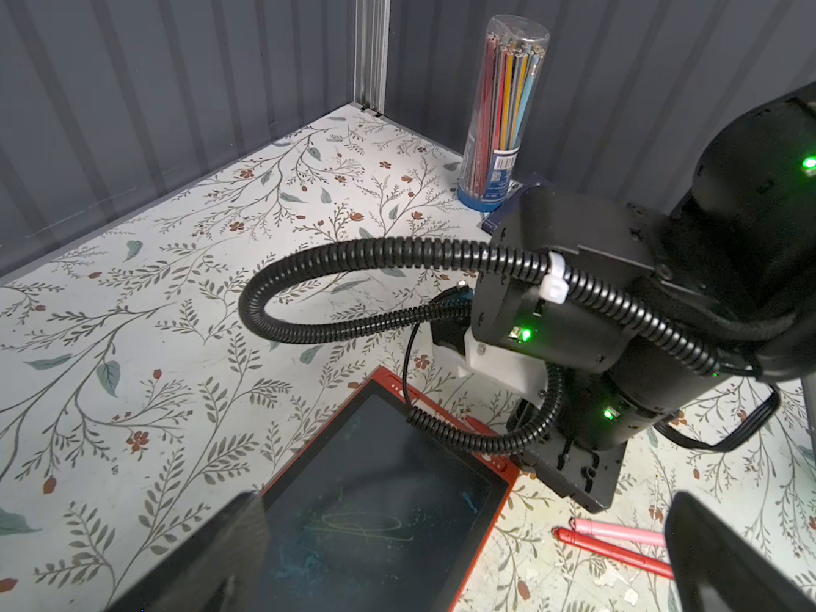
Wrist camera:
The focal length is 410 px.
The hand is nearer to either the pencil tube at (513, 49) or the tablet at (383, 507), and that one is the tablet.
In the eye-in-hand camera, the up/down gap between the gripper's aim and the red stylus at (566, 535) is twenty-one centimetres down.
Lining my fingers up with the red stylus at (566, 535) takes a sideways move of eight centimetres to the right.
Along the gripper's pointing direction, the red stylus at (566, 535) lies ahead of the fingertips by thirteen centimetres.
